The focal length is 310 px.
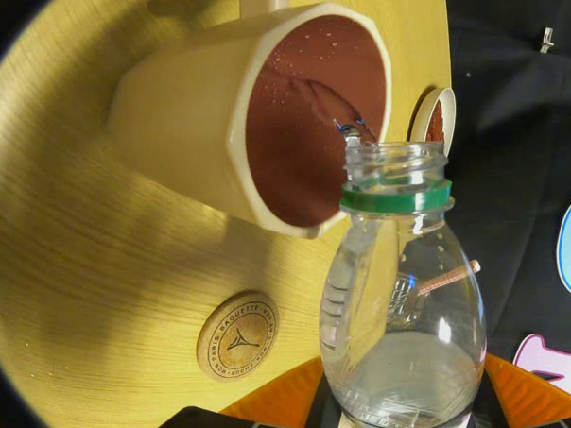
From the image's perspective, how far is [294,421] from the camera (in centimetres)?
8.3

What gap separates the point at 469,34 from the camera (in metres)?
0.670

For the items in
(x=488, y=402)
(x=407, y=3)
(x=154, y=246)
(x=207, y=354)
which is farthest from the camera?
(x=407, y=3)

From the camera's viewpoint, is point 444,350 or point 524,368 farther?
point 524,368

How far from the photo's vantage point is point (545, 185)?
1.648ft

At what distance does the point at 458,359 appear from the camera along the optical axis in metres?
0.078

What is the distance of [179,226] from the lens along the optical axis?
168 millimetres

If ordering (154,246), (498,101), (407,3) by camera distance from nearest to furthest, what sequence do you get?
(154,246)
(407,3)
(498,101)

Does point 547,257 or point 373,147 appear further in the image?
point 547,257

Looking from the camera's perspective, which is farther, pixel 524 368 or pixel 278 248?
pixel 524 368

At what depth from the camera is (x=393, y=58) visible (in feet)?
1.055

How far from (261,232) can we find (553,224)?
0.611 meters

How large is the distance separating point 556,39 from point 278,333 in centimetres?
105.4

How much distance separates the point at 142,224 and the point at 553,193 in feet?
2.404

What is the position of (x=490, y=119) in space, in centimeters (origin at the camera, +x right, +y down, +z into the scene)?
(50.8, -30.1, 64.6)

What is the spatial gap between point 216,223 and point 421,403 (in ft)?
0.509

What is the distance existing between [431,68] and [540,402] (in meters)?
0.570

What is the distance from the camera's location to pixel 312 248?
0.295 meters

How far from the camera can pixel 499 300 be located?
18.68 inches

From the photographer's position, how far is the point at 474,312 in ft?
0.266

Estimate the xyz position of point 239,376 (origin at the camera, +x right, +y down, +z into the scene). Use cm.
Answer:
(-5.2, 15.0, 22.8)

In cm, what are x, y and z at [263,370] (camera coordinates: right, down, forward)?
(-3.4, 16.2, 25.6)

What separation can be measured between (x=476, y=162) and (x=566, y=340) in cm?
51.3
